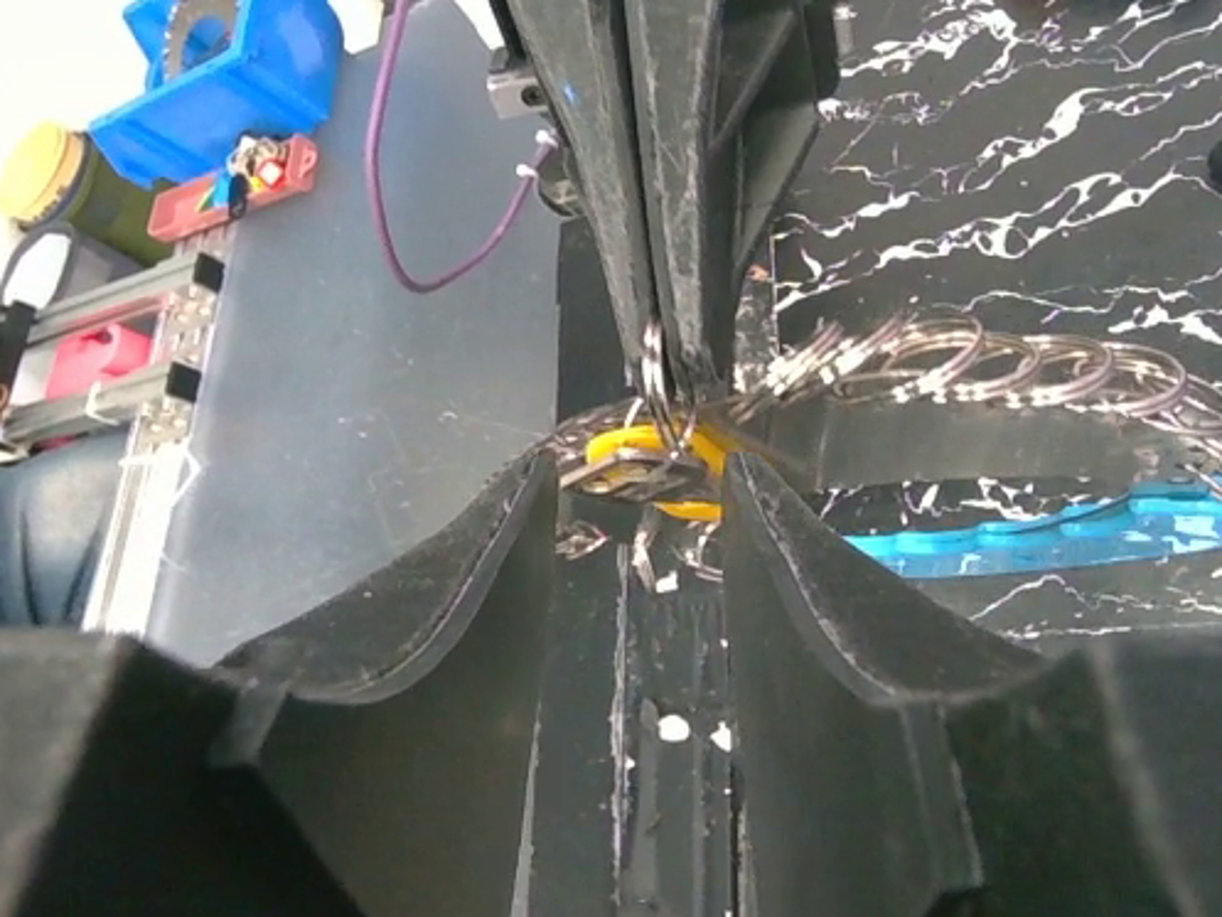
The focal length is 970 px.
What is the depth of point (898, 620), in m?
0.082
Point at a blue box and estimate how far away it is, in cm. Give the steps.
Position in the image: (271, 77)
Edge pixels: (95, 138), (327, 5)
Apparent size = √((327 − 95)² + (138 − 5)²) = 267 px
Real size ≈ 24.9 cm
Distance from the camera = focal length × real size / apparent size = 970 × 24.9 / 267 = 90.5 cm
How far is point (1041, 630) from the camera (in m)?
0.436
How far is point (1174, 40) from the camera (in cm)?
50.9
